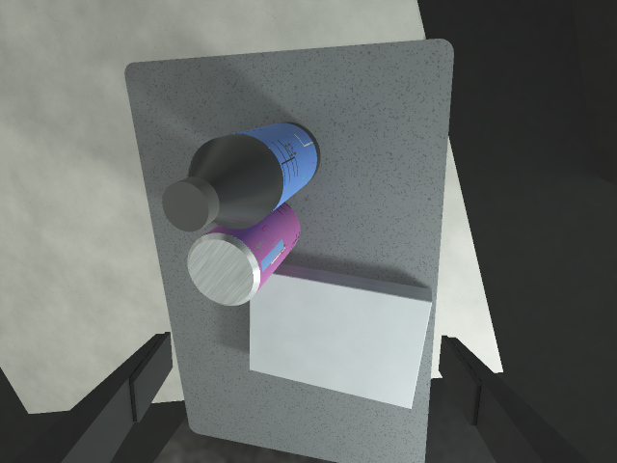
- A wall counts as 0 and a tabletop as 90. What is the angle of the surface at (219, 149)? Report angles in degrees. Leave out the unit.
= 28
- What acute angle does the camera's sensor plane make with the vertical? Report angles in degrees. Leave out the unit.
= 65
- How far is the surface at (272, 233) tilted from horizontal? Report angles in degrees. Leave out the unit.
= 90
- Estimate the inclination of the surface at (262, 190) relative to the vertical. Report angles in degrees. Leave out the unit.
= 28
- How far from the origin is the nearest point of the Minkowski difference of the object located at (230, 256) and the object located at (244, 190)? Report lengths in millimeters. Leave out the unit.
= 13
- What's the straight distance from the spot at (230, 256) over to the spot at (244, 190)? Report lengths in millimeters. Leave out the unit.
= 79
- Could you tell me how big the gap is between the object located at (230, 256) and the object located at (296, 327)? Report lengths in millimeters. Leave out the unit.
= 10
